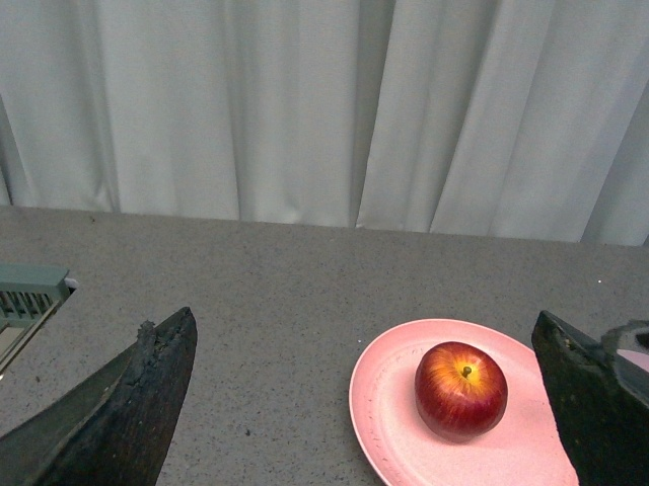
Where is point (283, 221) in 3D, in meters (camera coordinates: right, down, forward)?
(-0.070, -0.048, 0.700)

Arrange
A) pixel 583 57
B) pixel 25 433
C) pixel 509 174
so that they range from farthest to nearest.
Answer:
pixel 509 174 → pixel 583 57 → pixel 25 433

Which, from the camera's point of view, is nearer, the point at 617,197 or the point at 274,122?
the point at 274,122

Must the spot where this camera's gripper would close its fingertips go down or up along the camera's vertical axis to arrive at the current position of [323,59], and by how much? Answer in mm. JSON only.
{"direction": "up", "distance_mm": 278}

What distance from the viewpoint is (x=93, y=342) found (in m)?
0.456

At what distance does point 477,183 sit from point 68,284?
616mm

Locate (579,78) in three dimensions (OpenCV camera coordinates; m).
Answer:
(0.356, -0.238, 0.558)

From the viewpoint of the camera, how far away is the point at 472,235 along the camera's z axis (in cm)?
69.6

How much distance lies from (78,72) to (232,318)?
1.418 ft

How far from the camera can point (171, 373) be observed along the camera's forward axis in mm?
85

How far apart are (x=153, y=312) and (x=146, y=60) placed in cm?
34.9

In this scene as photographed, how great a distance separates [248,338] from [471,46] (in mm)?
484

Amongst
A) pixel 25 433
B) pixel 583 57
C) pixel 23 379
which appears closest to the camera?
pixel 25 433

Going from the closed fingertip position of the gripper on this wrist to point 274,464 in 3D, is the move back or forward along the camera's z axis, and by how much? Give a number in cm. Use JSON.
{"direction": "forward", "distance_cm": 24.6}

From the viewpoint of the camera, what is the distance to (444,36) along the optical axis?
537 mm

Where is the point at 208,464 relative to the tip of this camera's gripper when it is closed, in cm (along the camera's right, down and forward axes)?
(-10.9, 16.6, 24.3)

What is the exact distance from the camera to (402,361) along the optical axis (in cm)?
43.9

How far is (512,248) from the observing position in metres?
0.672

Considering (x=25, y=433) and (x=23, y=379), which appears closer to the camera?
(x=25, y=433)

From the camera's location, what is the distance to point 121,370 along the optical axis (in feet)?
0.243

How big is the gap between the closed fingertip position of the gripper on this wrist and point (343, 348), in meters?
0.376

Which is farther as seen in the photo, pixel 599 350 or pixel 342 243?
pixel 342 243

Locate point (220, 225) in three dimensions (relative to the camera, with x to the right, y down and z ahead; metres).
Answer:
(-0.172, -0.040, 0.675)

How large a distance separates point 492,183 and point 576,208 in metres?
0.166

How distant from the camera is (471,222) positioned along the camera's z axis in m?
0.679

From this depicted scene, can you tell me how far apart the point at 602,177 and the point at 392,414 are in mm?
530

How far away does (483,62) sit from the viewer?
535 mm
